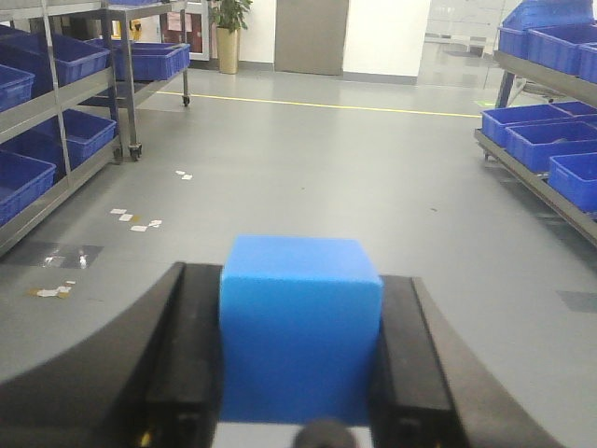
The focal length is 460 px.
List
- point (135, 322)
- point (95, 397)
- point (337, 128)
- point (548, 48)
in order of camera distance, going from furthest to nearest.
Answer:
point (337, 128) > point (548, 48) > point (135, 322) > point (95, 397)

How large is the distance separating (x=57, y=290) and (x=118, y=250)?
0.300m

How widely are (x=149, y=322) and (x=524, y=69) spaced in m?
2.921

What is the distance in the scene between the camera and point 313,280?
91 millimetres

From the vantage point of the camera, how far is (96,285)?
1688 mm

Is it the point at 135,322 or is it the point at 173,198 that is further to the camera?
the point at 173,198

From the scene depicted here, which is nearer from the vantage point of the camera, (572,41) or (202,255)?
(202,255)

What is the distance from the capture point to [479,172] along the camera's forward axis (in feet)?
9.683

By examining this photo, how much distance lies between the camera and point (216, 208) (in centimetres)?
228.1

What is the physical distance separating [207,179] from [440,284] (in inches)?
53.93

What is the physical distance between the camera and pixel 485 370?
85mm

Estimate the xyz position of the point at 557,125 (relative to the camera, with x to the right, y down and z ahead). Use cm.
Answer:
(150.8, -42.9, 261.7)

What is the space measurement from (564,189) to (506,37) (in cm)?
110.0

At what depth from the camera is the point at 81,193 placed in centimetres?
233.1

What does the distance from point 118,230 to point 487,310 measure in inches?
60.25

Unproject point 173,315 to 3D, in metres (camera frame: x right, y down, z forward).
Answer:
(-0.023, 0.023, 0.093)

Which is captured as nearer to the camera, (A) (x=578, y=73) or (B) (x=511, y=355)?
(B) (x=511, y=355)

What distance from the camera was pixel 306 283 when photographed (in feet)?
0.300

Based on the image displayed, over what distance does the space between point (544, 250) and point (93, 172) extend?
2.180 meters

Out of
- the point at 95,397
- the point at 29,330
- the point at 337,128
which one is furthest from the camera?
the point at 337,128

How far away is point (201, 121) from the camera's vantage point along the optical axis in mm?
3561

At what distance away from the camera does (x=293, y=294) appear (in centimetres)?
9.2

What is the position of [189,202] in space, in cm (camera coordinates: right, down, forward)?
(-49.2, -0.1, 232.8)
